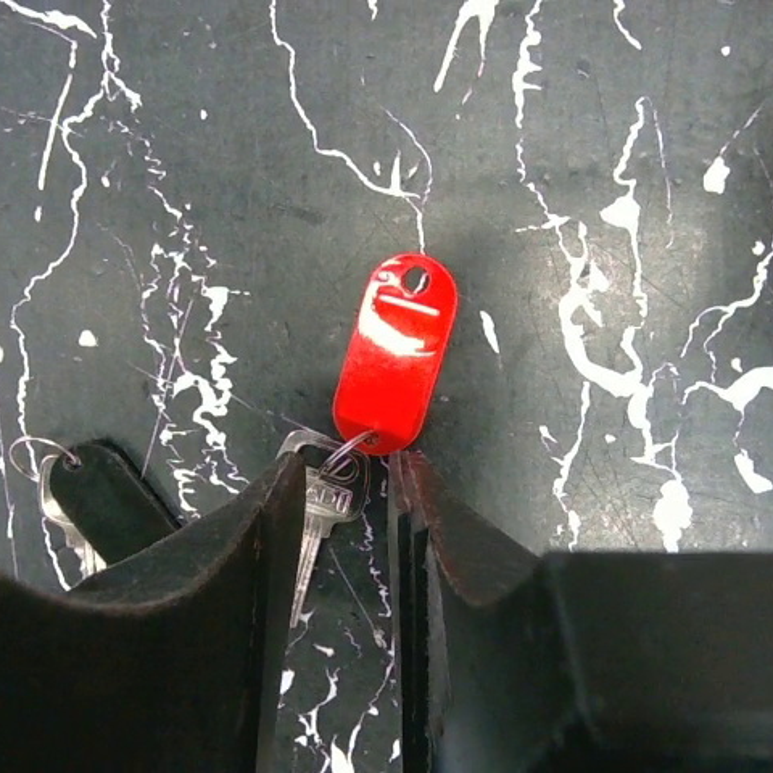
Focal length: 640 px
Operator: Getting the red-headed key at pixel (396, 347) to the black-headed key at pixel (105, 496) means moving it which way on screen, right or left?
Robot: left
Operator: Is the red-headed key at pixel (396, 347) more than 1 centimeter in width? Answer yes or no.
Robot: Yes
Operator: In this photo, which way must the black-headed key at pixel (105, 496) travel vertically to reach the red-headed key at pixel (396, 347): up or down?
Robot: up
